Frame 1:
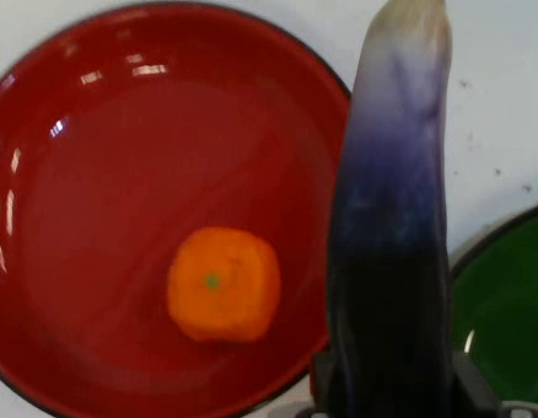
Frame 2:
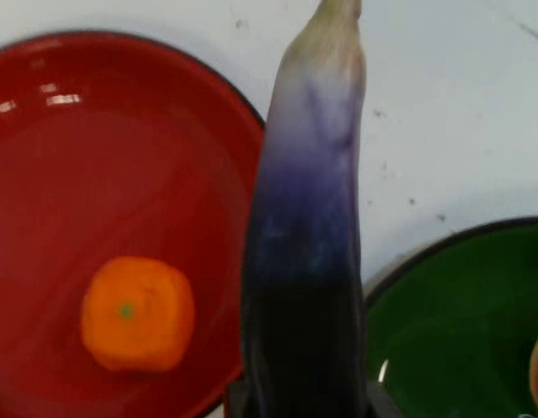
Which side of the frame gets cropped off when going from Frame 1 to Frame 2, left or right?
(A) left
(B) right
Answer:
A
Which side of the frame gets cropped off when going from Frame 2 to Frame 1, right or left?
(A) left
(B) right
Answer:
B
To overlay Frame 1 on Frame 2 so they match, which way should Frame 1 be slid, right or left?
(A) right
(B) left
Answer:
B
